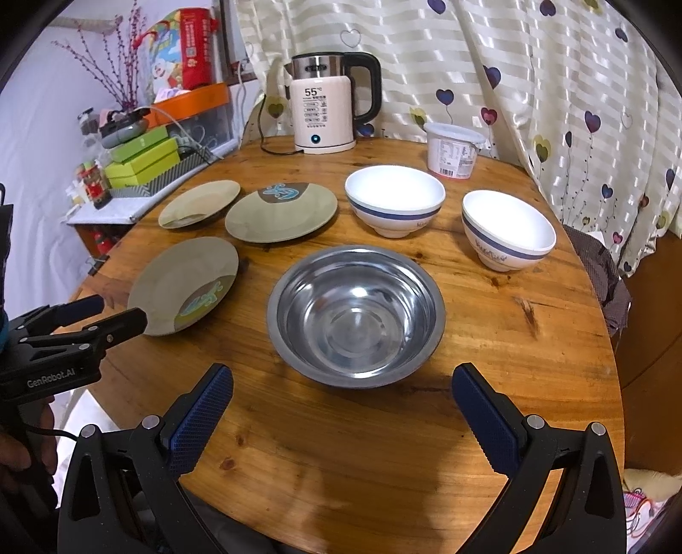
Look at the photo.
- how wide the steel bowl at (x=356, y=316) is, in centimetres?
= 12.8
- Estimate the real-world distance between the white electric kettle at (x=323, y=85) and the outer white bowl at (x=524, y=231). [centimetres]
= 45.9
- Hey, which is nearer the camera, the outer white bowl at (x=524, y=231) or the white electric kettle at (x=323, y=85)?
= outer white bowl
